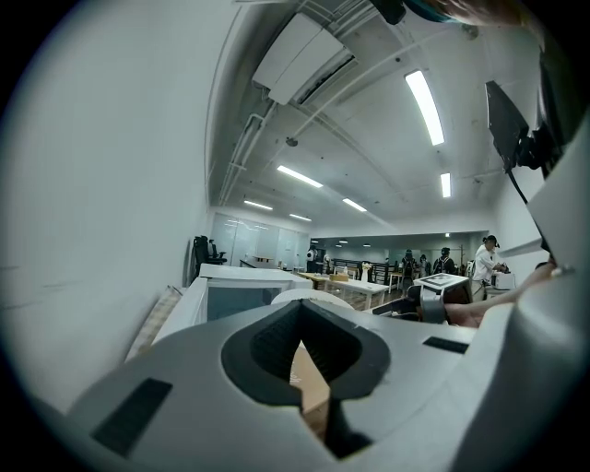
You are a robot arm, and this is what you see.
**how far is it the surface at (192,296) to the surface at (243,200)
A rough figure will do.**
5.5 m

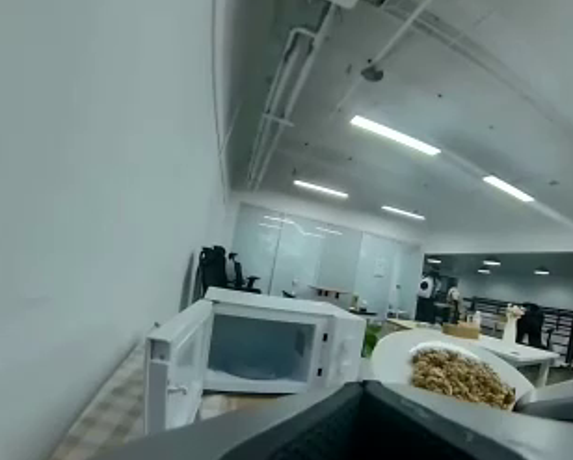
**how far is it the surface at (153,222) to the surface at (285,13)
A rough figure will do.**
2.4 m

